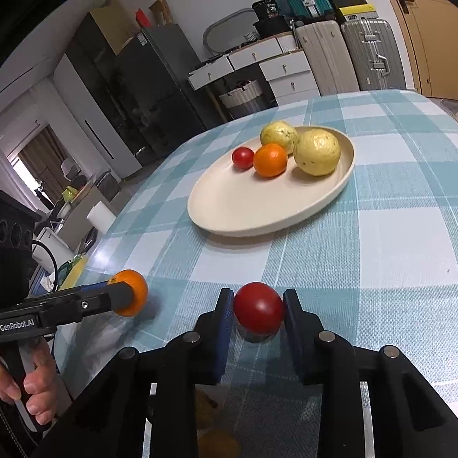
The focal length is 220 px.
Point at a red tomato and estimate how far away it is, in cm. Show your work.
Location: (258, 305)
Endpoints: (248, 330), (269, 286)
Apparent size = √((269 − 248)² + (330 − 286)²) = 49 px
Actual size ≈ 2.8 cm
Distance from the camera = focal length × actual size ÷ apparent size = 220 × 2.8 ÷ 49 = 12.6 cm
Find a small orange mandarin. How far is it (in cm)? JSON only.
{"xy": [271, 158], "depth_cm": 24.5}
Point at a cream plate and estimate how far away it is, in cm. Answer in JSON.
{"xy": [232, 202], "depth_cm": 26.6}
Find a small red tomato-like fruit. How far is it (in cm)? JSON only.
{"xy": [242, 156], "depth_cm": 29.5}
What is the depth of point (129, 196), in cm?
170.7
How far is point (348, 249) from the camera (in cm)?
16.7
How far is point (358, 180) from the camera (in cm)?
21.2
